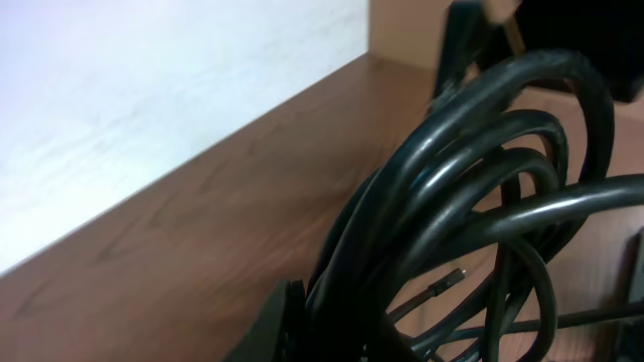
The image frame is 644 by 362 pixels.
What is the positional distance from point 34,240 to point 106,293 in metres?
0.179

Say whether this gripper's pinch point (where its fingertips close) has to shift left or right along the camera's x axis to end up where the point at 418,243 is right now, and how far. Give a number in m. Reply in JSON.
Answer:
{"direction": "right", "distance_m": 0.023}

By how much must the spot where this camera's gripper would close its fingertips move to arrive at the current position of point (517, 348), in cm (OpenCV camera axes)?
(22.7, 16.2, 28.3)

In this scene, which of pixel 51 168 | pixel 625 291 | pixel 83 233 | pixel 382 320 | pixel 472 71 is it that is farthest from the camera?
pixel 83 233

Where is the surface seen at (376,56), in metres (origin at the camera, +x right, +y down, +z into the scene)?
(0.163, -0.387, 1.015)

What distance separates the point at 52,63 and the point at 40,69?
0.056 feet

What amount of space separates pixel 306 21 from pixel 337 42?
144 millimetres

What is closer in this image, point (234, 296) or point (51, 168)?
point (234, 296)

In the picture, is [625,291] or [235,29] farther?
[235,29]

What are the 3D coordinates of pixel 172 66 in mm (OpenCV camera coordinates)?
(-277, -209, 594)

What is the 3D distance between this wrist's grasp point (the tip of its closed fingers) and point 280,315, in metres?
0.027

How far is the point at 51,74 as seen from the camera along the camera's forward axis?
46.6cm

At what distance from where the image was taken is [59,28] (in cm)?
45.3

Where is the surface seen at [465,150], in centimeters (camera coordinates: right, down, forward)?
(3.5, -0.8, 8.1)

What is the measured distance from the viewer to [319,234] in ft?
1.737

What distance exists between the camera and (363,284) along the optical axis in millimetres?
80

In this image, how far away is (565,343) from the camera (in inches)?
15.21

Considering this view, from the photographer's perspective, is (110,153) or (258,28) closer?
(110,153)

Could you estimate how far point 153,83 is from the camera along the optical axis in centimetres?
57.9

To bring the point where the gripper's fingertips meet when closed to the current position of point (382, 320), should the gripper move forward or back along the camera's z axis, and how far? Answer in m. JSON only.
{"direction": "back", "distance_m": 0.026}

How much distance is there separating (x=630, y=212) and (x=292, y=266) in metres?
0.542

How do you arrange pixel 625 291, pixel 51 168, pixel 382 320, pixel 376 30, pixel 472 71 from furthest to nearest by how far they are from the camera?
pixel 376 30
pixel 51 168
pixel 625 291
pixel 472 71
pixel 382 320

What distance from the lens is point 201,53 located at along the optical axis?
2.055 feet

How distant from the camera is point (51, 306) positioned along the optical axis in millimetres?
466

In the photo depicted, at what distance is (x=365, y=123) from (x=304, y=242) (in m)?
0.351

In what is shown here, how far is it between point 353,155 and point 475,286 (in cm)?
33.4

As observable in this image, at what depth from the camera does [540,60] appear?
0.282 feet
